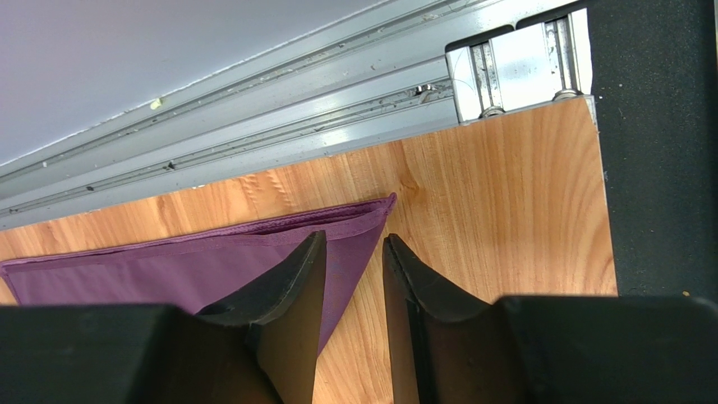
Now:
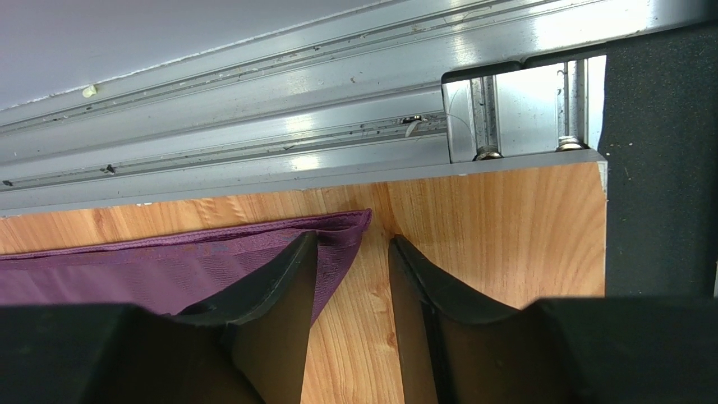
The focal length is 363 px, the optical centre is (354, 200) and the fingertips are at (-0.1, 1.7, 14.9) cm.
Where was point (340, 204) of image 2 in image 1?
[363, 166]
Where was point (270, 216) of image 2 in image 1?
[304, 185]
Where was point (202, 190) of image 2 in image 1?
[246, 171]
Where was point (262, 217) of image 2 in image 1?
[297, 189]
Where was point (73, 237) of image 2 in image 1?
[143, 230]
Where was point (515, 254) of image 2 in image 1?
[521, 195]
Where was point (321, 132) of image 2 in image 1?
[346, 111]
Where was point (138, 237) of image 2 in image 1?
[198, 230]
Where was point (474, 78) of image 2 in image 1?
[474, 46]
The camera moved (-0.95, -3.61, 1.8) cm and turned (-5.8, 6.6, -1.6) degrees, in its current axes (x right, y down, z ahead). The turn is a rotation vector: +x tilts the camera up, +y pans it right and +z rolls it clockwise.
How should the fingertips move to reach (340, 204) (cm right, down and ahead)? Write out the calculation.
Match in image 1: (363, 166)
Lens distortion: small
With the camera's turn undone = (363, 166) rotated by (5.8, -6.6, 1.6) degrees = (322, 128)
Parallax in y = 128 - 204 = -76 px
Pixels from centre = 128 - 200 = -72 px
Depth = (focal length * move down - pixels from centre * move ahead) / parallax = (363 * (-3.61) - (-72) * 1.8) / (-76) = (-1310.43 - (-129.6)) / (-76) = -1180.83 / (-76) = 15.5 cm
Right of the camera = (x - centre x) * depth / focal length = (340 - 354) * 15.5 / 363 = -0.6 cm
Down from the camera = (y - centre y) * depth / focal length = (204 - 200) * 15.5 / 363 = 0.2 cm
From the fingertips = (right, down, depth) - fingertips = (-0.6, 0.2, 15.5) - (-0.1, 1.7, 14.9) = (-0.5, -1.5, 0.6) cm
If I closed now, would that point be between the fingertips? no
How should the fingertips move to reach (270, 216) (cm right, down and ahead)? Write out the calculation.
Match in image 1: (304, 185)
Lens distortion: small
With the camera's turn undone = (304, 185) rotated by (5.8, -6.6, 1.6) degrees = (261, 145)
Parallax in y = 145 - 216 = -71 px
Pixels from centre = 145 - 200 = -55 px
Depth = (focal length * move down - pixels from centre * move ahead) / parallax = (363 * (-3.61) - (-55) * 1.8) / (-71) = (-1310.43 - (-99)) / (-71) = -1211.43 / (-71) = 17.1 cm
Right of the camera = (x - centre x) * depth / focal length = (270 - 354) * 17.1 / 363 = -4.0 cm
Down from the camera = (y - centre y) * depth / focal length = (216 - 200) * 17.1 / 363 = 0.8 cm
From the fingertips = (right, down, depth) - fingertips = (-4.0, 0.8, 17.1) - (-0.1, 1.7, 14.9) = (-3.9, -0.9, 2.2) cm
If I closed now, would that point be between the fingertips? no
